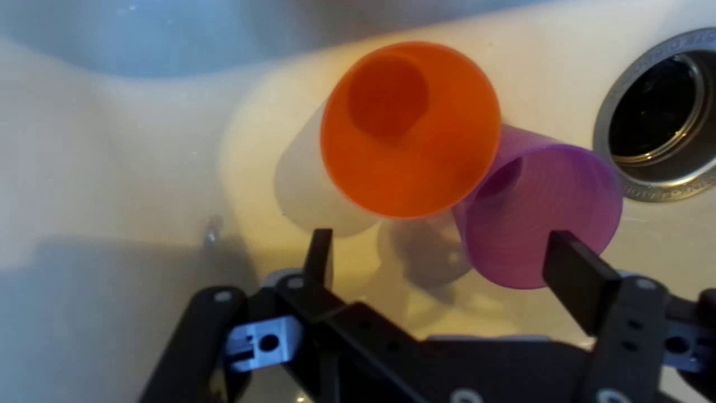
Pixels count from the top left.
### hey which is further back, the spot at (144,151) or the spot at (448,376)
I think the spot at (144,151).

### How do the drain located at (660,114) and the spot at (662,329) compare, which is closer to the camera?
That's the spot at (662,329).

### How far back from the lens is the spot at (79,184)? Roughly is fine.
I'd estimate 22 cm.

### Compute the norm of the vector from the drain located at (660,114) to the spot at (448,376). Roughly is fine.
Approximately 25 cm.

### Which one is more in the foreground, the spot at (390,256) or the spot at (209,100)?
The spot at (209,100), it seems.

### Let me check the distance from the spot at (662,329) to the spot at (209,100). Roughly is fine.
Somewhere around 23 cm.

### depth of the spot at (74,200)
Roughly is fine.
I'd say 23 cm.

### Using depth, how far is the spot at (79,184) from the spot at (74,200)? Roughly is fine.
Around 1 cm.

